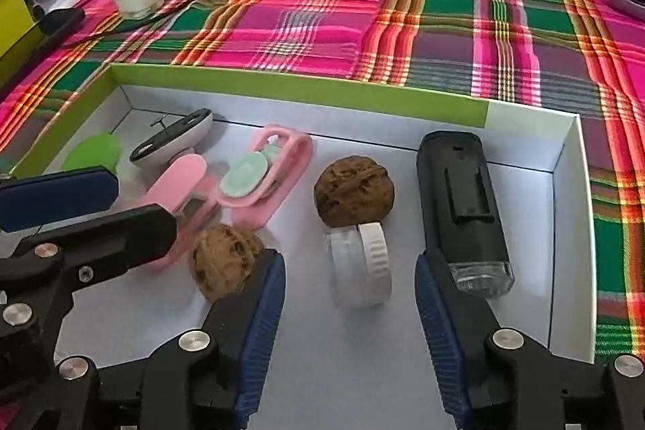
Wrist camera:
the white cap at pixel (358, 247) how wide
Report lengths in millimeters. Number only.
18

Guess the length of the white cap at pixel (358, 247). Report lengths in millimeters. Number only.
26

